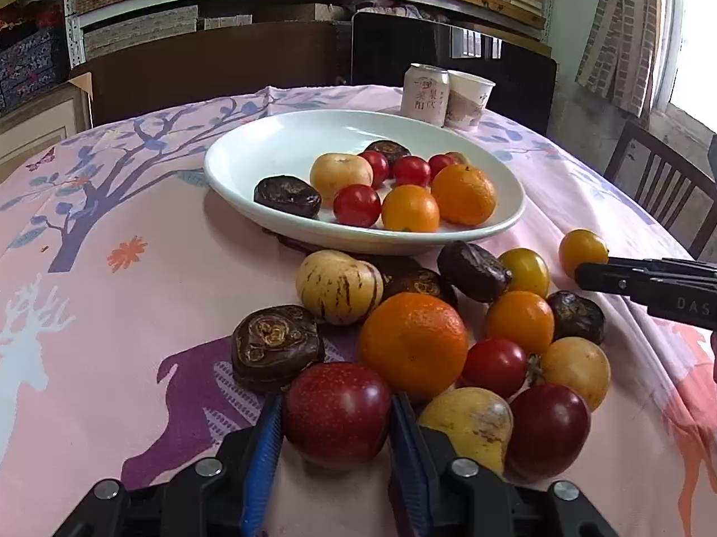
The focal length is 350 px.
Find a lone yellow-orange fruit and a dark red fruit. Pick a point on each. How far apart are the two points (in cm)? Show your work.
Lone yellow-orange fruit: pixel (582, 251), depth ≈ 18.4 cm
Dark red fruit: pixel (338, 412), depth ≈ 10.4 cm
Gap in the image plane ≈ 18.0 cm
Depth gap = 18.4 − 10.4 = 8.0 cm
Straight-line distance = √(gap in the image plane² + depth gap²) = √(18.0² + 8.0²) = 19.7 cm
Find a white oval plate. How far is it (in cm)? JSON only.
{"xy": [251, 167], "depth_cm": 26.4}
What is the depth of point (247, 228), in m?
0.225
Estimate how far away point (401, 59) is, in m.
2.132
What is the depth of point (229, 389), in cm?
14.7
